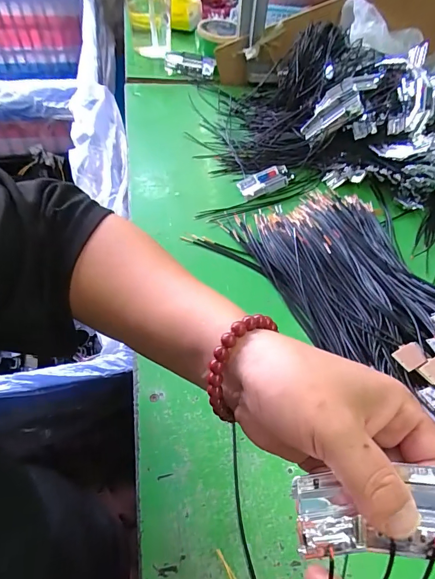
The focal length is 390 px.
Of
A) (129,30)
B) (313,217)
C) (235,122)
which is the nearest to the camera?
(313,217)

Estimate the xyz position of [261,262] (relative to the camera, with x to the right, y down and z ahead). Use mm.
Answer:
(60, -32, 515)

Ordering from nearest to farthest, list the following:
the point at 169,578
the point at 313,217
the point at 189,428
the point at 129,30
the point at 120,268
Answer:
the point at 120,268, the point at 169,578, the point at 189,428, the point at 313,217, the point at 129,30

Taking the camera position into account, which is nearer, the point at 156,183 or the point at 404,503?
the point at 404,503

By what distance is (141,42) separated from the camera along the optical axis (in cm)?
95.0

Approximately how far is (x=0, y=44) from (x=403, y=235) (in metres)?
1.446

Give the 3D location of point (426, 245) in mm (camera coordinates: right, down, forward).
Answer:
(307, -60, 555)

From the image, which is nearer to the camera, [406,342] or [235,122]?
[406,342]

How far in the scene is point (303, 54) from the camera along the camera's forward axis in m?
0.668

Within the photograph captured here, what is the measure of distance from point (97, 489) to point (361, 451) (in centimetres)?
37.7

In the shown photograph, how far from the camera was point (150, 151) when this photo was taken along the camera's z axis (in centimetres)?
67.7

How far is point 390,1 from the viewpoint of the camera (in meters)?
0.751

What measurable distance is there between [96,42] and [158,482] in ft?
3.271

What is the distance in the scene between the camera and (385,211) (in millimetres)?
601

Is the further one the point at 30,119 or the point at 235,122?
the point at 30,119

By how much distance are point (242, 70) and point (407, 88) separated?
332mm

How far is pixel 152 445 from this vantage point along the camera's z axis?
36.5cm

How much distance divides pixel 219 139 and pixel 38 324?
1.702 feet

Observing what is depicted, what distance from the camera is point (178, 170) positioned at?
2.099 ft

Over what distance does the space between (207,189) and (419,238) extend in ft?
1.061

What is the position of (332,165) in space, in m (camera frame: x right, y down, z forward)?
(0.187, -0.194, 0.630)

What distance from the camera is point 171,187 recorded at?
2.001 ft

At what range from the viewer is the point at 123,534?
38.8 cm
